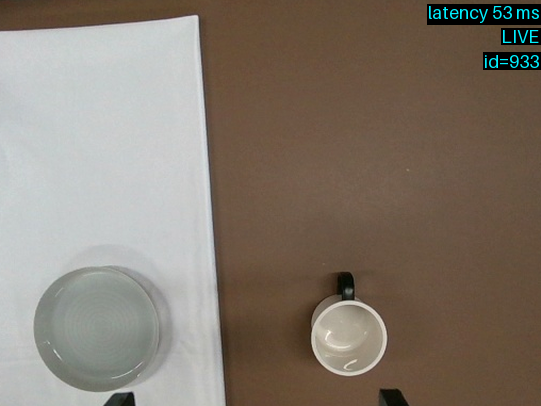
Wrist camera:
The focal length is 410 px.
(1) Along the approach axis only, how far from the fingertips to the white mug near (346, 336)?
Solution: 41.5 cm or so.
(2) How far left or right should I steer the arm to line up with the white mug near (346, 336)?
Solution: Just about 10.3 cm to the right.
